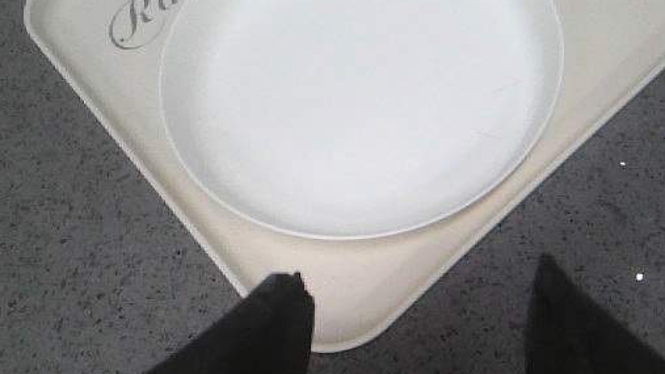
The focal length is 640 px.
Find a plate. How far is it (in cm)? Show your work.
Position in the image: (361, 76)
Edges: (160, 70), (562, 70)
Apparent size = 562 - 160 = 402 px
True size: about 18.3 cm
Distance = focal length * true size / apparent size = 640 * 18.3 / 402 = 29.1 cm
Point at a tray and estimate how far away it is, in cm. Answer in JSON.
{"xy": [99, 12], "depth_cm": 34.4}
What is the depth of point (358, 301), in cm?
26.1
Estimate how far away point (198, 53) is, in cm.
31.3
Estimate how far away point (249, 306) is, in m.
0.10
